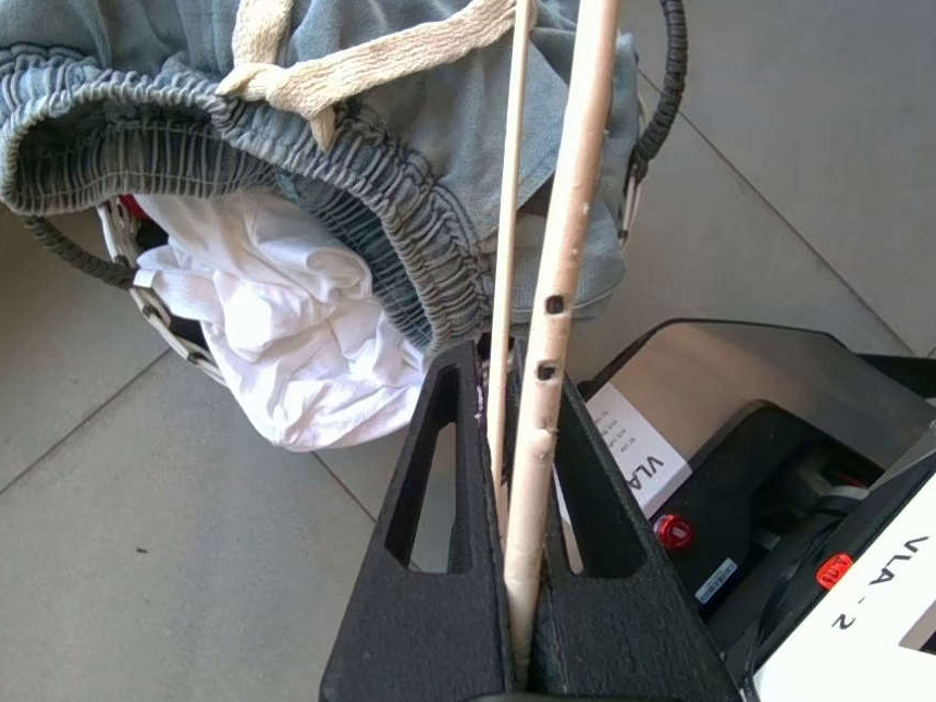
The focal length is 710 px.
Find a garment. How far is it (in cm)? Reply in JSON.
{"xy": [253, 273], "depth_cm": 43.6}
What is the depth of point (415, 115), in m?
0.383
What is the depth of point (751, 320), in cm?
84.7
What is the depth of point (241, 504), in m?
0.780
